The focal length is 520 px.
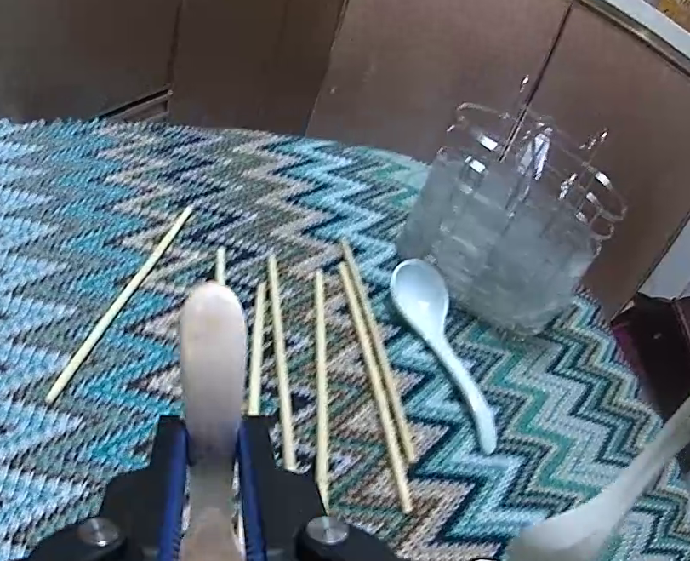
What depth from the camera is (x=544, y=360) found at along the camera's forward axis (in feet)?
1.337

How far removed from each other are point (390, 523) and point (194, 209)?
0.263 metres

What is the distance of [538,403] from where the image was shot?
368 millimetres

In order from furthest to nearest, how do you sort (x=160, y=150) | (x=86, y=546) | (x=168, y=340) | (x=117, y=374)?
(x=160, y=150)
(x=168, y=340)
(x=117, y=374)
(x=86, y=546)

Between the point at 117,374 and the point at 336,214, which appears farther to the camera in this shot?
the point at 336,214

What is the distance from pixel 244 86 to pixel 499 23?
21.61 inches

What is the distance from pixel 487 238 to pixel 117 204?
0.896ft

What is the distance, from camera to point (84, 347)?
0.856 feet

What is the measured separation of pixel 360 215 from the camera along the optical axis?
0.460m

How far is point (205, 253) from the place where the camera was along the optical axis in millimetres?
356

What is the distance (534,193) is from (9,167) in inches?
15.66

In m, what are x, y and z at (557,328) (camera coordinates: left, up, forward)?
(-0.197, -0.041, 0.449)

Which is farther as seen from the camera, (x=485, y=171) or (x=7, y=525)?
(x=485, y=171)

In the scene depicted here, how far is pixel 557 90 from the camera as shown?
3.211 feet

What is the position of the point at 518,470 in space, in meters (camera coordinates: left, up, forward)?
(-0.119, -0.120, 0.315)

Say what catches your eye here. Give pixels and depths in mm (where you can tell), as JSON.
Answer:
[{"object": "pinkish-beige ceramic spoon", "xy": [211, 366], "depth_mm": 106}, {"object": "white ceramic spoon", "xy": [621, 486]}]

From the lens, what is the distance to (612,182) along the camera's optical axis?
102.9 cm

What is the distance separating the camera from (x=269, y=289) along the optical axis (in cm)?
34.8
